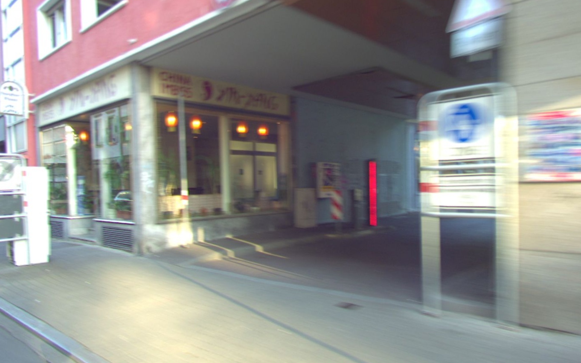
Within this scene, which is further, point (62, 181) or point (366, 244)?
point (62, 181)

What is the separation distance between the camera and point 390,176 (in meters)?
16.0

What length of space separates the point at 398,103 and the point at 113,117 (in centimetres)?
810

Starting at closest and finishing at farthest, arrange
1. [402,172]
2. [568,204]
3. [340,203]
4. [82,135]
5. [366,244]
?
[568,204]
[366,244]
[340,203]
[82,135]
[402,172]

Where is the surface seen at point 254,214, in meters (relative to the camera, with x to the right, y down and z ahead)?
(-0.91, 0.83, 10.92)

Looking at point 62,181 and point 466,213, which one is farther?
point 466,213

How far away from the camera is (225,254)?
841 centimetres

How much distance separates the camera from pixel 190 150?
16.5 m

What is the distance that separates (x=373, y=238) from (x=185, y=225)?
15.2 feet

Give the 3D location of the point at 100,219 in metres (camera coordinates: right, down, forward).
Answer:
(-4.46, 0.88, 10.02)

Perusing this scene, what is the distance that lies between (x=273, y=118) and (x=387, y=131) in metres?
6.00

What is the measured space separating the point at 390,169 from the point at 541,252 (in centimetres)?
1242

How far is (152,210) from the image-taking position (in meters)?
8.78

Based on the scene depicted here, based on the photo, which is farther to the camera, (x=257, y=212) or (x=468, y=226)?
(x=468, y=226)

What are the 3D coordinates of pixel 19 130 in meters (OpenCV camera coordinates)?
(-8.64, -1.58, 13.70)

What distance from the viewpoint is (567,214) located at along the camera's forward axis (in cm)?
358

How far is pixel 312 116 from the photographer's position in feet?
41.6

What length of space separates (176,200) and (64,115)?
4.38 m

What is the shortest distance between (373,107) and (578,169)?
35.0 feet

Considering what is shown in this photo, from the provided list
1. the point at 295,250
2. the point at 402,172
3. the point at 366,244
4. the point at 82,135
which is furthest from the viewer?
the point at 402,172

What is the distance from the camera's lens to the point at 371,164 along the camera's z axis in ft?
40.1

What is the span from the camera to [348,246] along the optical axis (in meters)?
9.54

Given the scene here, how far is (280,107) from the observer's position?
1169 centimetres
